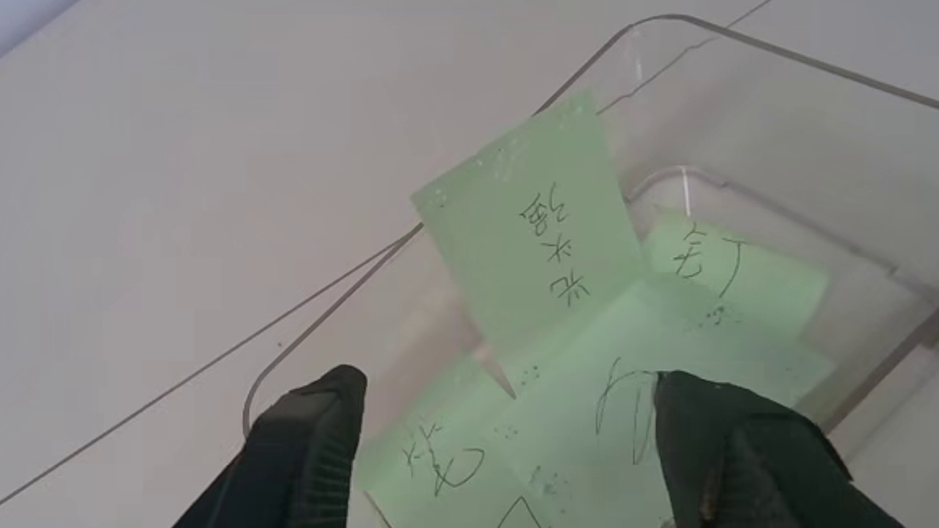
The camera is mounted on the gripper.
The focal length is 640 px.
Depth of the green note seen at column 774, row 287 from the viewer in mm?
180 mm
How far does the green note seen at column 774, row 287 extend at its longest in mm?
54 mm
